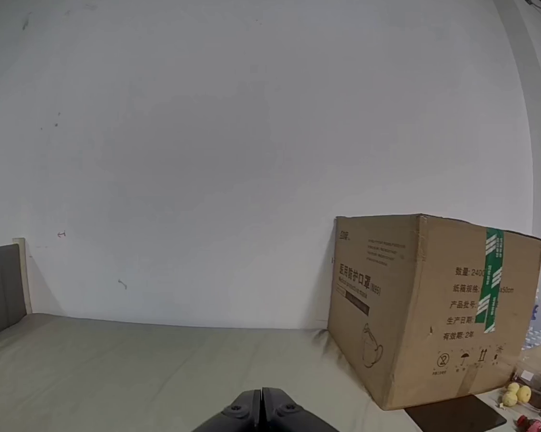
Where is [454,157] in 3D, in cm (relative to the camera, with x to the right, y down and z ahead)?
(91.8, -33.7, 117.7)

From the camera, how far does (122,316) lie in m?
1.054

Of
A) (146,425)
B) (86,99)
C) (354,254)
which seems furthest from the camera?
(86,99)

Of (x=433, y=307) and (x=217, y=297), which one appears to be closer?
(x=433, y=307)

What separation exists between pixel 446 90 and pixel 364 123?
0.576 m

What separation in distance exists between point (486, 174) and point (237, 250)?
1374mm

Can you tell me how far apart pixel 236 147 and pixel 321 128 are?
36.8 cm

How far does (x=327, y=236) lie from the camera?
3.719ft

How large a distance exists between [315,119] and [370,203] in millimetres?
433

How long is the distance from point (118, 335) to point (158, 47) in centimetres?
129.7

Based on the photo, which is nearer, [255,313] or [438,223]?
[438,223]

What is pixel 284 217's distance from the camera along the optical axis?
1120 millimetres

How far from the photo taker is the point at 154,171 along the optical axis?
108.7 centimetres

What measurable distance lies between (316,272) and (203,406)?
73.2 cm

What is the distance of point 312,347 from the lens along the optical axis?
2.968 feet

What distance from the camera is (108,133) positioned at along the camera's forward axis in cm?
107.6

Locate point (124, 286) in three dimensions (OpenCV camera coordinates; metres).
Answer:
(-0.648, 0.288, 1.061)

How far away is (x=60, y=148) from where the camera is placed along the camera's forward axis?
1055mm

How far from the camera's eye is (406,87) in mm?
1169

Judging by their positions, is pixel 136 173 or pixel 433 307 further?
pixel 136 173

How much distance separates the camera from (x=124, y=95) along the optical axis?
1.086 m

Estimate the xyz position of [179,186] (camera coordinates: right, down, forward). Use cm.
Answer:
(-37.3, -13.0, 109.2)

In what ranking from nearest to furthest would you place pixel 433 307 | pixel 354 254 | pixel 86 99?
1. pixel 433 307
2. pixel 354 254
3. pixel 86 99
